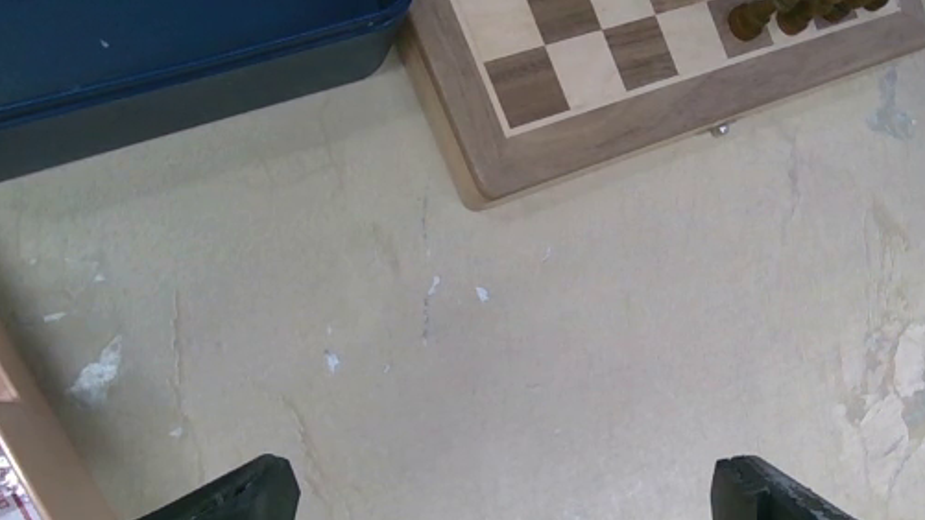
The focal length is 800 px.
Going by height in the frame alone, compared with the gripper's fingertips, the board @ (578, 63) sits higher.
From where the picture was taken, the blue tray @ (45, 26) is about 11.6 in away.
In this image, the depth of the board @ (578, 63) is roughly 13.9 in.
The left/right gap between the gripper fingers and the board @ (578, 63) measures 0.7 in to the right.
